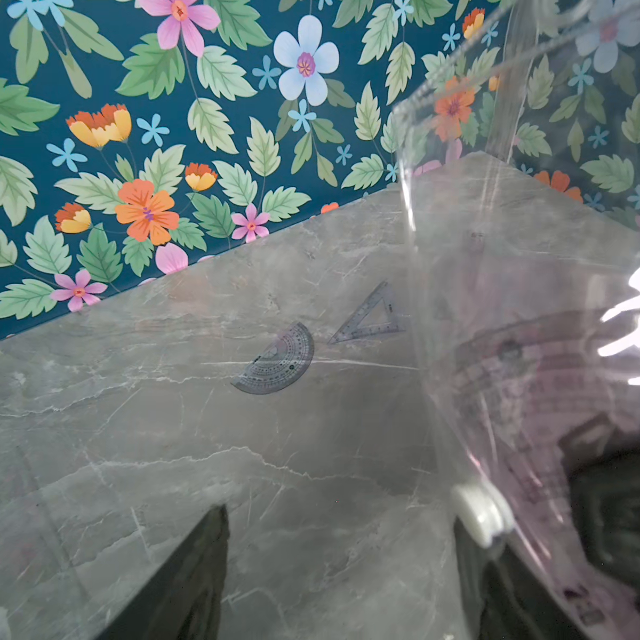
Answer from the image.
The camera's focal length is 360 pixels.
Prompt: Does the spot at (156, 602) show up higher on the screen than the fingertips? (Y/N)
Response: N

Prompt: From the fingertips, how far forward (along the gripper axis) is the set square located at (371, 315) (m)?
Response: 0.309 m

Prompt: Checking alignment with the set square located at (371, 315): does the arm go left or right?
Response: right

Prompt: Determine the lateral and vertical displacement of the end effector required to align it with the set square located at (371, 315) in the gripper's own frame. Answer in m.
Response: right 0.027 m, down 0.092 m

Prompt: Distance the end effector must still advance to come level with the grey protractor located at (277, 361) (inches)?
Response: 10.3 in

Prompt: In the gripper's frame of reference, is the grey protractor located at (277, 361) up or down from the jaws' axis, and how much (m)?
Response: down 0.121 m

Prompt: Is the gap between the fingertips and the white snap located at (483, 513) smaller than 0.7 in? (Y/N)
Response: N

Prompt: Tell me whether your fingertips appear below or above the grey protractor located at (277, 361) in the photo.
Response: below

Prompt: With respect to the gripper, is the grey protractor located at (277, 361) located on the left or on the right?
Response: left

